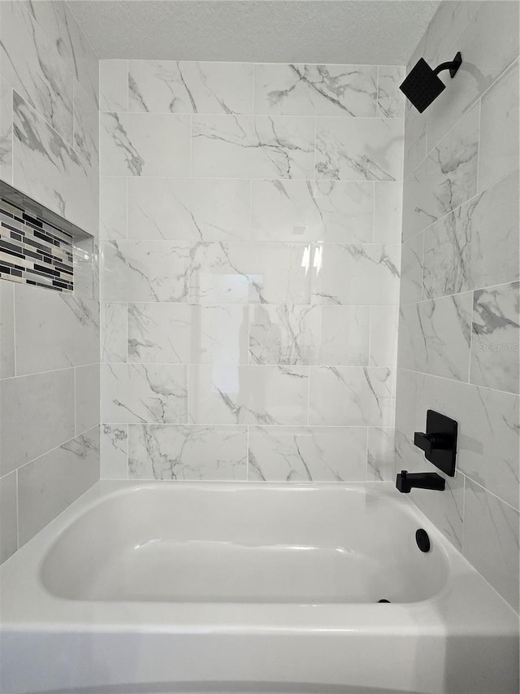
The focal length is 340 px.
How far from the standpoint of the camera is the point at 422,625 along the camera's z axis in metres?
0.82

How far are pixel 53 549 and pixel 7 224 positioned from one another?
1.07 metres

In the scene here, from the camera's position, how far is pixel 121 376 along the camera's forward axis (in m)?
1.59

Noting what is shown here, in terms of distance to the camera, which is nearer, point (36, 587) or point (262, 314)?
point (36, 587)

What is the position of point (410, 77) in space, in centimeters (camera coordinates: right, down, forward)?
(52, -92, 116)

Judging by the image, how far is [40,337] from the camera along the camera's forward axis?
1161 mm

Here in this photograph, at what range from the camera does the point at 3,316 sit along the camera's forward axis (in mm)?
987

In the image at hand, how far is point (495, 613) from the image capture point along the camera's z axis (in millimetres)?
843

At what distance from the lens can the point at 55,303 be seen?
1.24 metres

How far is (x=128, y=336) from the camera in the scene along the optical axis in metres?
1.58

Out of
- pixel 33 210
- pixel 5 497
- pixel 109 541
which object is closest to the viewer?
pixel 5 497

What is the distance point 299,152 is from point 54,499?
68.7 inches

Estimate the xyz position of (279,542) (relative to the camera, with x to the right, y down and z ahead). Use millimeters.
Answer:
(92, 901, 1569)

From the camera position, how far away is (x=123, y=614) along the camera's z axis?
32.9 inches

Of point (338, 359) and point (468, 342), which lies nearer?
point (468, 342)

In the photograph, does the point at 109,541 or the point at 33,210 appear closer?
the point at 33,210

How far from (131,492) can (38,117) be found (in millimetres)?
1485

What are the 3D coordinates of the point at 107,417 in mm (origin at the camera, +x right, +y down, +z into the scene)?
(-718, 333, 1602)

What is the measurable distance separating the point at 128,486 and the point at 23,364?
0.76 m

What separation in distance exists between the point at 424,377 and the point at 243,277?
2.87ft

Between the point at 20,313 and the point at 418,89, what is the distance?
4.97ft

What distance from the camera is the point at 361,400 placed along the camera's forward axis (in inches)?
63.1

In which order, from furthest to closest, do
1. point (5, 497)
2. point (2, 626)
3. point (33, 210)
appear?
1. point (33, 210)
2. point (5, 497)
3. point (2, 626)
